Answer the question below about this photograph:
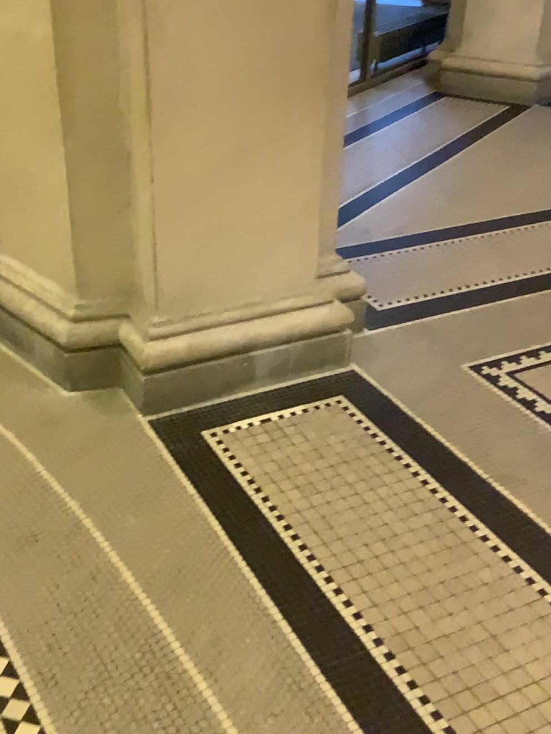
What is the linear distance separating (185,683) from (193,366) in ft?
3.58

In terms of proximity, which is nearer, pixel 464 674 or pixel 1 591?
pixel 464 674

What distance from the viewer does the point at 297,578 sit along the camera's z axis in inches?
79.5

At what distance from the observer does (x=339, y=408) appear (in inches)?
105

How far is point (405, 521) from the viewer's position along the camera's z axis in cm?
222

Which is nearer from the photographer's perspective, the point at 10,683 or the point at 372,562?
the point at 10,683

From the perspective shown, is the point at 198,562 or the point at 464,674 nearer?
the point at 464,674

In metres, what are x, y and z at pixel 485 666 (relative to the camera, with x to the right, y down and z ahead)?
(0.43, 0.61, 1.83)

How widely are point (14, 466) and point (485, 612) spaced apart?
4.11 feet

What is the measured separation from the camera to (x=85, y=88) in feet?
7.75

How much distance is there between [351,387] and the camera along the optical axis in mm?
2770

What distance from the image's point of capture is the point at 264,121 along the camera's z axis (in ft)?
8.03

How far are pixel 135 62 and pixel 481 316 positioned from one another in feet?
5.20

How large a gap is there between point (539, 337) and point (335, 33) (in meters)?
1.30

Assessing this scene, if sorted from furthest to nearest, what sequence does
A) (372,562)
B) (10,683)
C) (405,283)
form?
(405,283) > (372,562) > (10,683)

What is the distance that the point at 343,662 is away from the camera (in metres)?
1.82

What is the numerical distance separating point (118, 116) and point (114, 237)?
36 centimetres

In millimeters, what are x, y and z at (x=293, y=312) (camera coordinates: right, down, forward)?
(55, -168, 2745)

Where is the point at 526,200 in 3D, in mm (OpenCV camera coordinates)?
(1219, -811, 4374)

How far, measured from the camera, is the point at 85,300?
2661 mm

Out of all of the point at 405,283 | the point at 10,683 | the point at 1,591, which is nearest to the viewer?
the point at 10,683

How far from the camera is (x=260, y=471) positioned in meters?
2.38

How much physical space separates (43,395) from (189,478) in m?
0.62
